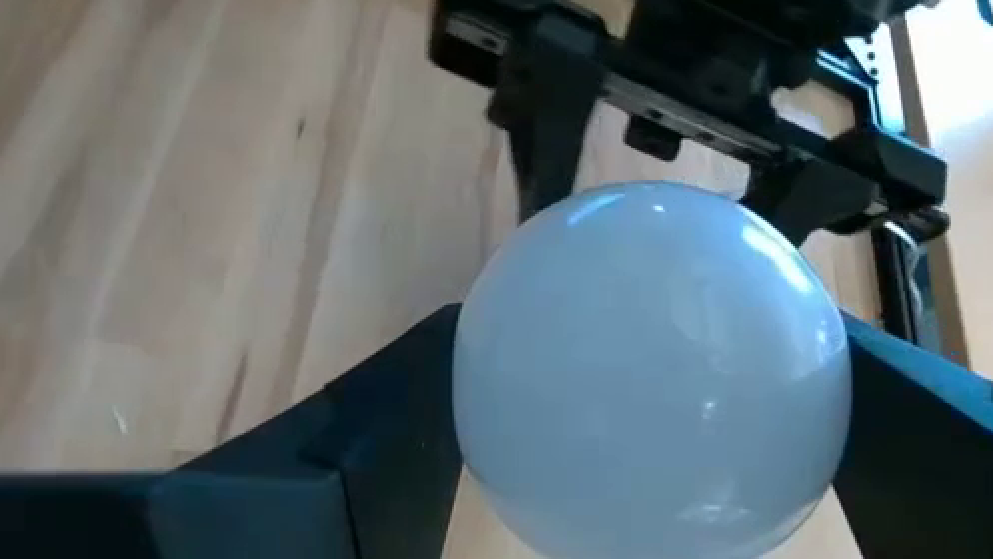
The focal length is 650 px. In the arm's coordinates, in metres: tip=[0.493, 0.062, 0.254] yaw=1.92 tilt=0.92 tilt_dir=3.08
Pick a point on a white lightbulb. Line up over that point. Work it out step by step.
White lightbulb: pixel (650, 358)
Spot straight below the gripper: (641, 331)
Offset right in the picture: about -0.015 m
Offset up in the picture: about -0.012 m
Picture right, in the arm's axes = (cos(yaw), sin(yaw)) = (cos(1.92), sin(1.92)) = (-0.342, 0.940)
Picture up, in the arm's axes = (-sin(yaw), cos(yaw)) = (-0.940, -0.342)
Move = offset right * picture right + offset up * picture up = -0.015 * (-0.342, 0.940) + (-0.012) * (-0.940, -0.342) = (0.016, -0.010) m
New position = tip + move = (0.493, 0.062) + (0.016, -0.010) = (0.509, 0.052) m
Length of the move = sqrt(0.016^2 + (-0.010)^2) = 0.019 m
Lined up before moving (within 0.02 m)? 0.019 < 0.02, so yes
